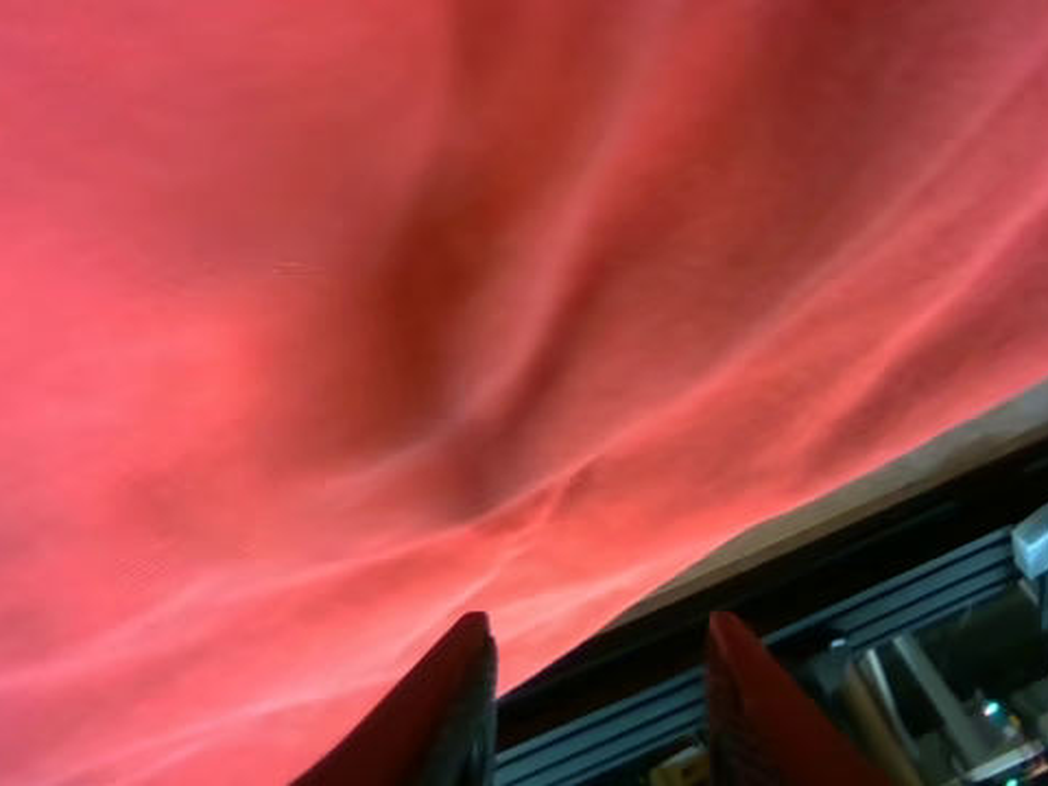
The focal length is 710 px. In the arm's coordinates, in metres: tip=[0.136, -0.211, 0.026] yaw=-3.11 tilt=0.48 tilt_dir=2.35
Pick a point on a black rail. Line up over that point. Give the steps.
Black rail: at (955, 579)
Spot straight below the gripper: (523, 434)
Gap right in the picture ~ 0.123 m
Gap up in the picture ~ -0.099 m
Picture right, in the arm's axes = (cos(yaw), sin(yaw)) = (cos(-3.11), sin(-3.11)) = (-1.000, -0.032)
Picture up, in the arm's axes = (-sin(yaw), cos(yaw)) = (0.032, -1.000)
Move = gap right * picture right + gap up * picture up = 0.123 * (-1.000, -0.032) + (-0.099) * (0.032, -1.000) = (-0.126, 0.095) m
Goal = tip + move = (0.136, -0.211) + (-0.126, 0.095) = (0.010, -0.116) m
Distance to move = sqrt((-0.126)**2 + 0.095**2) = 0.158 m
Already lined up (within 0.02 m)? 0.158 >= 0.02, so no
